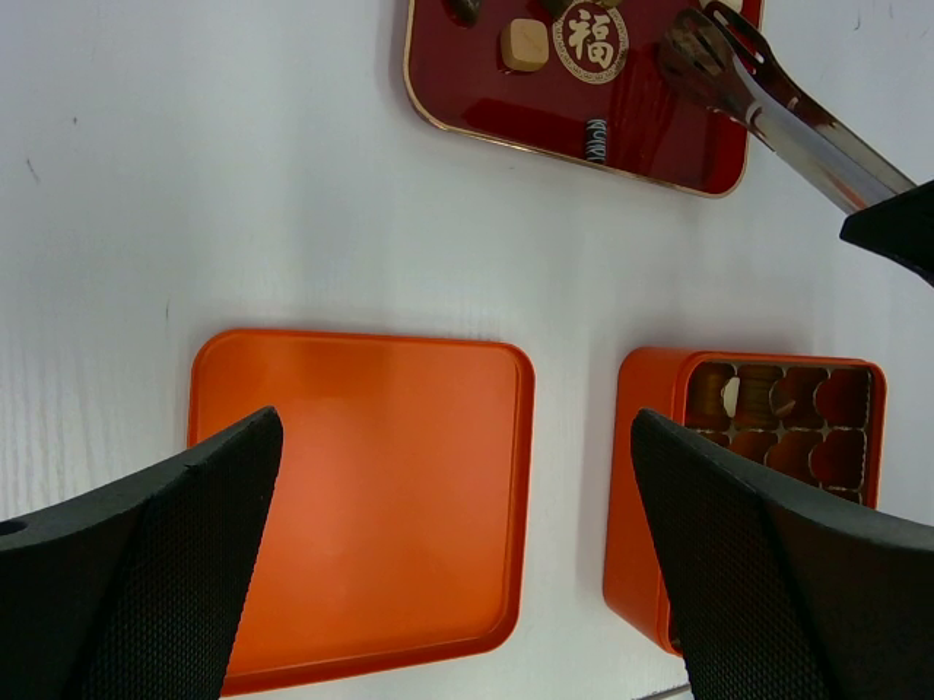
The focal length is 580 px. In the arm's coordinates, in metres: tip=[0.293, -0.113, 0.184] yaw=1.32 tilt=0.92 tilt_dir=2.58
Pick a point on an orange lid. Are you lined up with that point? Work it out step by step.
Orange lid: at (390, 560)
Where the gripper would land, going straight down: (340, 382)
Gap right in the picture ≈ 0.028 m
Gap up in the picture ≈ -0.101 m
Picture right, in the arm's axes = (cos(yaw), sin(yaw)) = (cos(1.32), sin(1.32)) = (0.248, 0.969)
Picture up, in the arm's axes = (-sin(yaw), cos(yaw)) = (-0.969, 0.248)
Move = gap right × picture right + gap up × picture up = 0.028 × (0.248, 0.969) + (-0.101) × (-0.969, 0.248) = (0.105, 0.002) m
New position = tip + move = (0.293, -0.113) + (0.105, 0.002) = (0.398, -0.111) m
Length of the move = √(0.105² + 0.002²) = 0.105 m
Lined up (within 0.02 m)? 0.105 ≥ 0.02, so no
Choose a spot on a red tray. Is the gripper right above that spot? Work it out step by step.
Red tray: at (666, 142)
Where the gripper would land, going straight down: (340, 382)
Gap right in the picture ≈ 0.213 m
Gap up in the picture ≈ 0.155 m
Picture right, in the arm's axes = (cos(yaw), sin(yaw)) = (cos(1.32), sin(1.32)) = (0.248, 0.969)
Picture up, in the arm's axes = (-sin(yaw), cos(yaw)) = (-0.969, 0.248)
Move = gap right × picture right + gap up × picture up = 0.213 × (0.248, 0.969) + 0.155 × (-0.969, 0.248) = (-0.097, 0.245) m
New position = tip + move = (0.293, -0.113) + (-0.097, 0.245) = (0.196, 0.132) m
Length of the move = √((-0.097)² + 0.245²) = 0.264 m
Lined up (within 0.02 m)? 0.264 ≥ 0.02, so no
